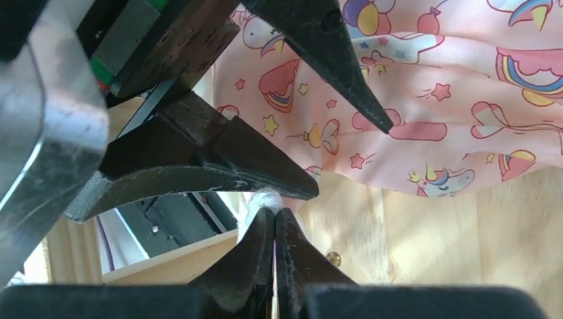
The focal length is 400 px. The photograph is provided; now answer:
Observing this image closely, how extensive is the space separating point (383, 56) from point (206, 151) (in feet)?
0.346

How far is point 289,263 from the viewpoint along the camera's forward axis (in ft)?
0.293

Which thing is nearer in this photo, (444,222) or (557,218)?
(557,218)

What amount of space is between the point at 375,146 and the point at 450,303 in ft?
0.622

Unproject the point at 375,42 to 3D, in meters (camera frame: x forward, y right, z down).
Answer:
(0.193, 0.045, -0.057)

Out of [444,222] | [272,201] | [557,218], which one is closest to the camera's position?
[272,201]

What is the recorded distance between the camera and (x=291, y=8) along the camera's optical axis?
105 millimetres

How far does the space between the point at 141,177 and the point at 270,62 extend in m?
0.111

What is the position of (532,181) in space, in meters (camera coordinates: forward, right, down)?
(0.237, 0.151, 0.013)

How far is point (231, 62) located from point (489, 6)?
120 millimetres

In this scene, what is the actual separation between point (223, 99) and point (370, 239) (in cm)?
15.6

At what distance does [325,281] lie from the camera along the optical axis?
7.8cm

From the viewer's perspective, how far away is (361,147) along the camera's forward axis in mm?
222

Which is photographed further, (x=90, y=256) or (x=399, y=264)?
(x=399, y=264)

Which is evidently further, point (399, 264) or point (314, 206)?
point (314, 206)

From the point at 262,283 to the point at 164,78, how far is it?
81mm

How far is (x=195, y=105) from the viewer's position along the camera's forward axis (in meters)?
0.171

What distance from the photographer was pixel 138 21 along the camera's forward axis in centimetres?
9.5

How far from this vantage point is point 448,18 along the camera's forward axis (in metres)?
0.175

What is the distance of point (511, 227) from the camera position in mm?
244

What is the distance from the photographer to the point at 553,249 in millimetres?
234

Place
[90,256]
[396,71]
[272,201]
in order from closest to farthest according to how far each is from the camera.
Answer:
1. [272,201]
2. [90,256]
3. [396,71]

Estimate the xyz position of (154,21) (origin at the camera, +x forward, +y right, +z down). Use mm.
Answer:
(95, -30, -33)
